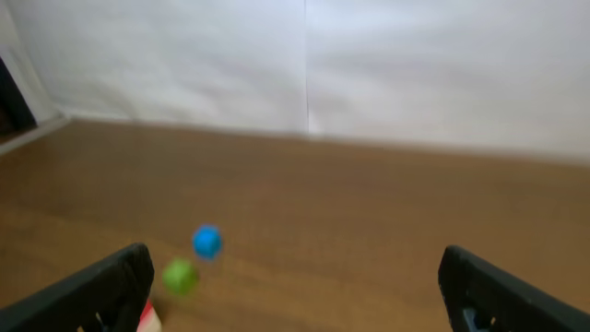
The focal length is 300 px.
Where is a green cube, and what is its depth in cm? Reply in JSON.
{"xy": [179, 276], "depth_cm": 33.8}
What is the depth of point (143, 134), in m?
0.797
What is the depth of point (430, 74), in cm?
54.9
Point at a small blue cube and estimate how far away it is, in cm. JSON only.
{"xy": [206, 238], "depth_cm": 39.1}
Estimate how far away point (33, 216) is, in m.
0.506
